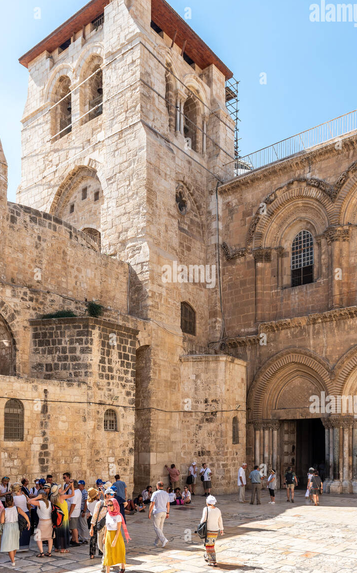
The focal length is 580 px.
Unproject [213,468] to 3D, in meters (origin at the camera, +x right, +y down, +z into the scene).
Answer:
(1.07, 5.59, 17.64)

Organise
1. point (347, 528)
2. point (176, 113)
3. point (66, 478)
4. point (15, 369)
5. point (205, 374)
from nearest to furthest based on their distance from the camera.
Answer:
point (66, 478) < point (347, 528) < point (15, 369) < point (205, 374) < point (176, 113)

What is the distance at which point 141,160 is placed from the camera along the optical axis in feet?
64.9

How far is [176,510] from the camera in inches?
573

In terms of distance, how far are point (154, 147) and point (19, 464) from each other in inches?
475

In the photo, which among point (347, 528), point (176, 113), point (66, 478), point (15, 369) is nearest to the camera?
point (66, 478)

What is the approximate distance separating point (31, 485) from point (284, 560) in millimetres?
5724

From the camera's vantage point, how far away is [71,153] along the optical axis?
22996 mm

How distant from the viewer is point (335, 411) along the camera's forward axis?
17.8 metres

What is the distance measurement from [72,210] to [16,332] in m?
9.70

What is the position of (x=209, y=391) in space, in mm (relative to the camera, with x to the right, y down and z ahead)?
(1000, 3337, 18423)

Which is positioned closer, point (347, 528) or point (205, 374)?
point (347, 528)

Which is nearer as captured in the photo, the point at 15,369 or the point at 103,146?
the point at 15,369

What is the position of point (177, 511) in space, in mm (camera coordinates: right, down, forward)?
(-19, 5573, 14261)

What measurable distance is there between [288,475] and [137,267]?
7964mm

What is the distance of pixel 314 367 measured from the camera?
1847 cm

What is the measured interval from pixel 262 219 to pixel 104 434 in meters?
10.6

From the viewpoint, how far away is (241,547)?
9702mm

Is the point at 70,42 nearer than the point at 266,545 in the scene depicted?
No

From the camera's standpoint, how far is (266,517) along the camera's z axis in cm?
1326

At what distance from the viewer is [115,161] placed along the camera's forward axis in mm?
20790

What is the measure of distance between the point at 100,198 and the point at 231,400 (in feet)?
29.3

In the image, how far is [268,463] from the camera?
19.4 meters
